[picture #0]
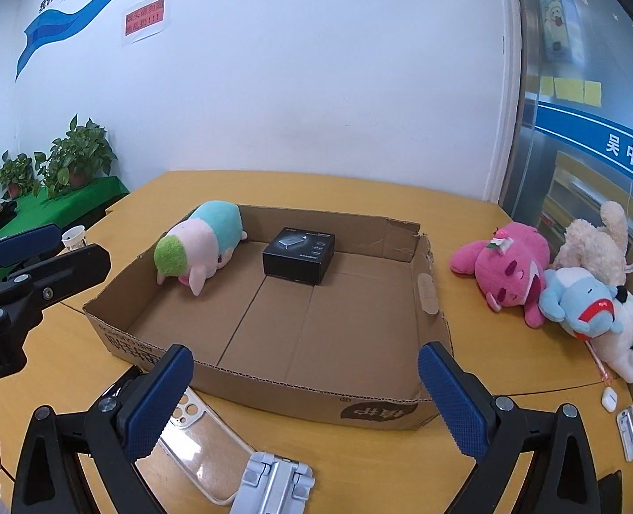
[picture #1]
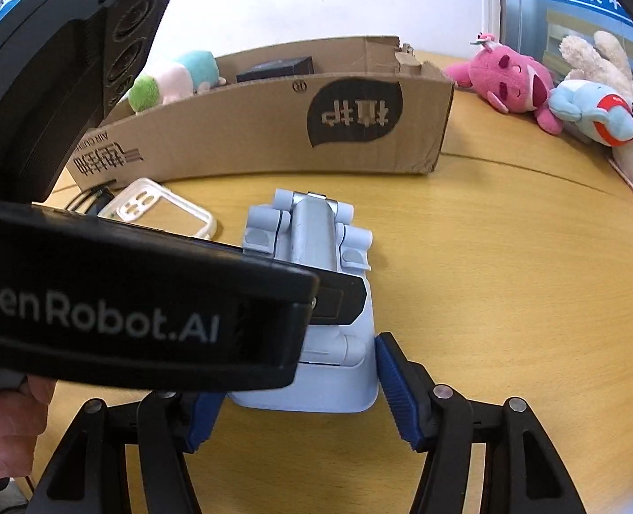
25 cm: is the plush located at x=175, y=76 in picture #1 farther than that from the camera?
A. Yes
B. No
A. Yes
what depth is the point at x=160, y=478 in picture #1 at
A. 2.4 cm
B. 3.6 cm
B. 3.6 cm
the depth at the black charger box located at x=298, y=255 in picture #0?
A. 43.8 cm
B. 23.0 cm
A. 43.8 cm
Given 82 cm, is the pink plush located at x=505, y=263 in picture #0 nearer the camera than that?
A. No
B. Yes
B. Yes
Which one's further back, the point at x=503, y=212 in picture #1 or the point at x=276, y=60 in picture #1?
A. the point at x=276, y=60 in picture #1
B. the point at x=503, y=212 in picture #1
A. the point at x=276, y=60 in picture #1
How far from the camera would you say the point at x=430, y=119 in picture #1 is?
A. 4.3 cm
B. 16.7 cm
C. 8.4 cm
B. 16.7 cm
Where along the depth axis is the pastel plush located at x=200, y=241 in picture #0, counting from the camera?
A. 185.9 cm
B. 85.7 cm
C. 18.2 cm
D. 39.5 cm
D. 39.5 cm
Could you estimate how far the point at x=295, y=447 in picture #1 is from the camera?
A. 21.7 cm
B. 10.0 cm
B. 10.0 cm
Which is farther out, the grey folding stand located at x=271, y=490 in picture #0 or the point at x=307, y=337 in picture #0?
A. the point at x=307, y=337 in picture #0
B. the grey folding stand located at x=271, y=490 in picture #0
A. the point at x=307, y=337 in picture #0
